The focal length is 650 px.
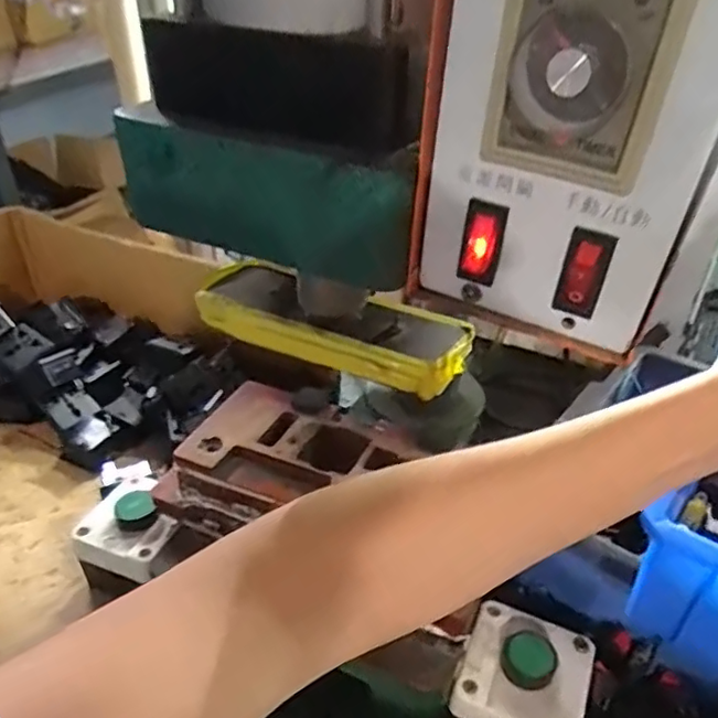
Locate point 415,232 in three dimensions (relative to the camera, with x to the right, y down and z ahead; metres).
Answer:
(0.020, -0.046, 0.239)

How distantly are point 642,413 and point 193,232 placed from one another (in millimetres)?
195

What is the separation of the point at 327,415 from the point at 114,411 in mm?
219

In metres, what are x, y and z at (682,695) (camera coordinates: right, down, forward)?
(0.191, 0.198, 0.377)

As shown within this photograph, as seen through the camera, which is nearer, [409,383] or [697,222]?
[697,222]

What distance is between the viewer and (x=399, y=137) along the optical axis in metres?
0.24

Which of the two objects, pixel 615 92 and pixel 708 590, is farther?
pixel 708 590

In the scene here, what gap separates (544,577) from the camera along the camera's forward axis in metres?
0.42

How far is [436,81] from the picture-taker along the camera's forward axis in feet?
0.69

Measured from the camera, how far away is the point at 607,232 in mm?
209

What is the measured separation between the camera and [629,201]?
0.656ft

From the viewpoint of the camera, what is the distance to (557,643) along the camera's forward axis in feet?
1.20

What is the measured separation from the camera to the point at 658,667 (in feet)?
1.27

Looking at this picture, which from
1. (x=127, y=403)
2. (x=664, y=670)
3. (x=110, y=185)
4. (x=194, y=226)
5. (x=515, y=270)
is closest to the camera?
(x=515, y=270)

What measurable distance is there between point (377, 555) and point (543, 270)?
4.58 inches

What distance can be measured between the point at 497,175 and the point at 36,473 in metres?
0.47

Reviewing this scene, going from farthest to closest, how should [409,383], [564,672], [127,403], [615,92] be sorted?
[127,403] > [564,672] > [409,383] > [615,92]

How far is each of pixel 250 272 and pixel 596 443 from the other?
222mm

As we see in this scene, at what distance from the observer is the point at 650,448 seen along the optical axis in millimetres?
261

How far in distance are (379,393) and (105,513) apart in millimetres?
230

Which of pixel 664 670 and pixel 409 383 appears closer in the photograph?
pixel 409 383

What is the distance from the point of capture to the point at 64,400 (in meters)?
0.56

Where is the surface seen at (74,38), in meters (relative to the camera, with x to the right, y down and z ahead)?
(-0.690, -0.775, 1.626)
